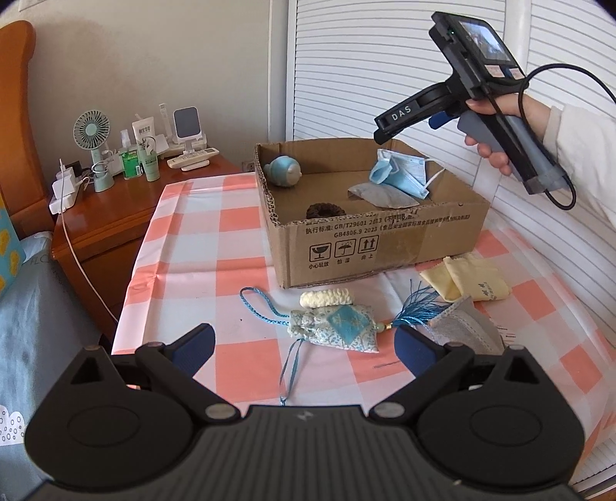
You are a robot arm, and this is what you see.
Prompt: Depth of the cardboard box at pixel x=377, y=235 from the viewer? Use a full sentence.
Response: The distance from the camera to the cardboard box at pixel x=377, y=235 is 0.267 m.

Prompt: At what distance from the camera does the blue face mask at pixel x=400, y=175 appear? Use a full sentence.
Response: The distance from the camera to the blue face mask at pixel x=400, y=175 is 0.404 m.

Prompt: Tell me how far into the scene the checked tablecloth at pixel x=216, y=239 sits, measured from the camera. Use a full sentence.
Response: The checked tablecloth at pixel x=216, y=239 appears at a camera distance of 0.348 m.

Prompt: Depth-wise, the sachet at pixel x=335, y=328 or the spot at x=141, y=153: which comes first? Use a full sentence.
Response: When the sachet at pixel x=335, y=328 and the spot at x=141, y=153 are compared by distance to the camera, the closer is the sachet at pixel x=335, y=328.

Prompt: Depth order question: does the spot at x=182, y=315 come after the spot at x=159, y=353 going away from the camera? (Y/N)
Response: Y

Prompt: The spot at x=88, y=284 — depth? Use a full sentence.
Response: In camera coordinates, the spot at x=88, y=284 has a depth of 0.489 m.

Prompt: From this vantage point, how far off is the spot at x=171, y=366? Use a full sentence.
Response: The range from the camera to the spot at x=171, y=366 is 0.080 m.

